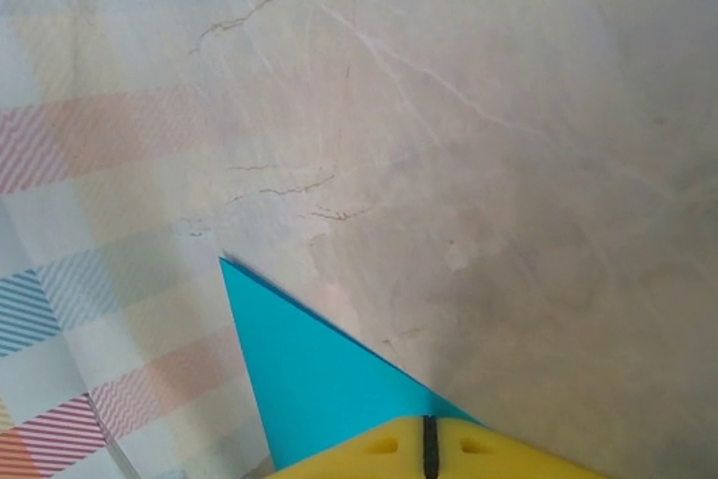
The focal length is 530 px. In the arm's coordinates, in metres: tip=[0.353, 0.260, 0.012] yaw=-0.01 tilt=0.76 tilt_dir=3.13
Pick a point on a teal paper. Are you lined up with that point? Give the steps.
Teal paper: at (323, 389)
Spot straight below the gripper: (440, 439)
Gap right in the picture ≈ -0.037 m
Gap up in the picture ≈ -0.010 m (measured parallel to the ground, though from here the point appears above the landing spot)
Picture right, in the arm's axes = (cos(yaw), sin(yaw)) = (cos(-0.01), sin(-0.01)) = (1.000, -0.010)
Picture up, in the arm's axes = (-sin(yaw), cos(yaw)) = (0.010, 1.000)
Move = gap right × picture right + gap up × picture up = -0.037 × (1.000, -0.010) + (-0.010) × (0.010, 1.000) = (-0.037, -0.010) m
Goal = tip + move = (0.353, 0.260) + (-0.037, -0.010) = (0.316, 0.250) m
Length of the move = √((-0.037)² + (-0.010)²) = 0.038 m
Lined up (within 0.02 m)? 0.038 ≥ 0.02, so no
